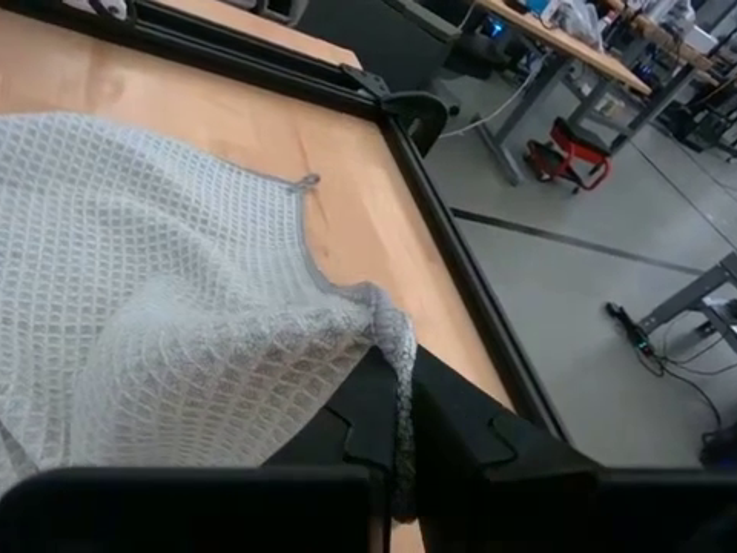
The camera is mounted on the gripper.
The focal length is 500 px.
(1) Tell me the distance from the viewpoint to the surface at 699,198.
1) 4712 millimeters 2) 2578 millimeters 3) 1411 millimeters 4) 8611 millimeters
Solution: 1
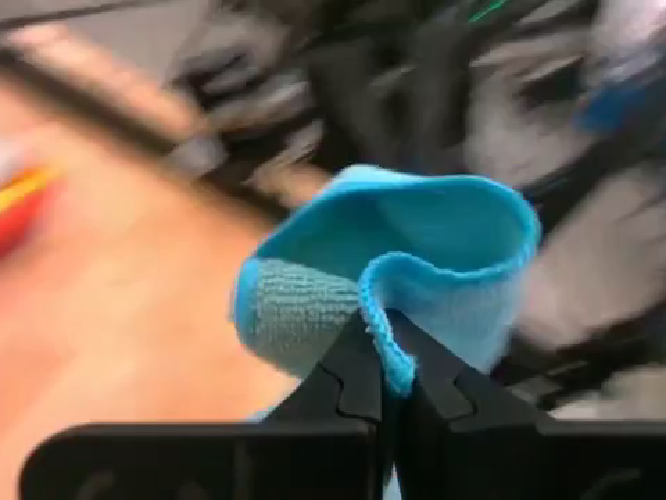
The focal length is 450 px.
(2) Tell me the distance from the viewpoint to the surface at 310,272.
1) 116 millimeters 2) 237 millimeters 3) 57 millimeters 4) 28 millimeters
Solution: 1
